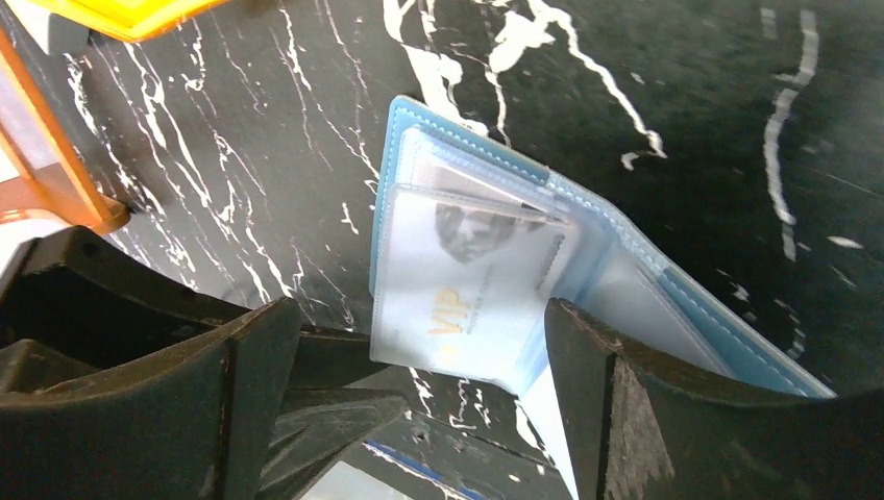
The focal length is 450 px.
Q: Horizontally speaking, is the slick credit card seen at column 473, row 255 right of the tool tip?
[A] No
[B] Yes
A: B
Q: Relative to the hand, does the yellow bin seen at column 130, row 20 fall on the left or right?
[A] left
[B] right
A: A
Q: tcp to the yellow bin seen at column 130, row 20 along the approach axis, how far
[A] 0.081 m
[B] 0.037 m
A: A
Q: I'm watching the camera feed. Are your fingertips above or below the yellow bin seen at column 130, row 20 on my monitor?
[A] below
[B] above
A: A
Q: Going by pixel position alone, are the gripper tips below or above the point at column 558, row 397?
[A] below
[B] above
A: B
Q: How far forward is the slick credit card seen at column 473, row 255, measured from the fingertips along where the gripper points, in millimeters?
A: 6 mm.
